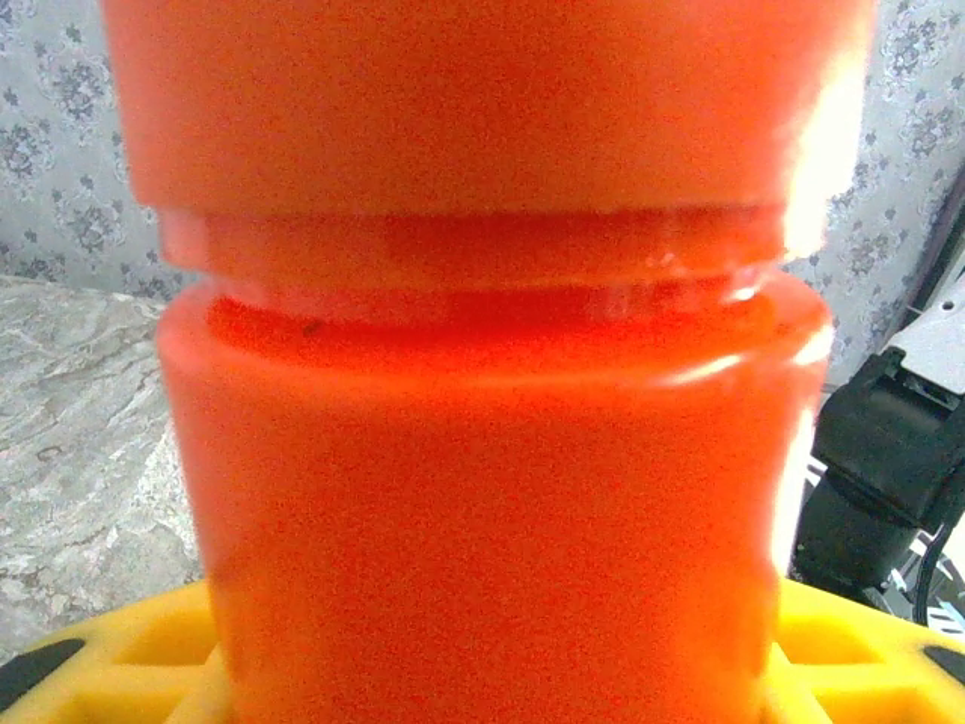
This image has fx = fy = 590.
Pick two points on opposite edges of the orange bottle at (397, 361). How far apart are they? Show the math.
Physical size ≈ 5.9 cm
Edge pixels: (163, 361), (824, 361)
Apparent size = 824 − 163 = 661 px
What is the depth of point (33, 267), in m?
0.61
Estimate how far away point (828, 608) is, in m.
0.07
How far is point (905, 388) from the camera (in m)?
0.34
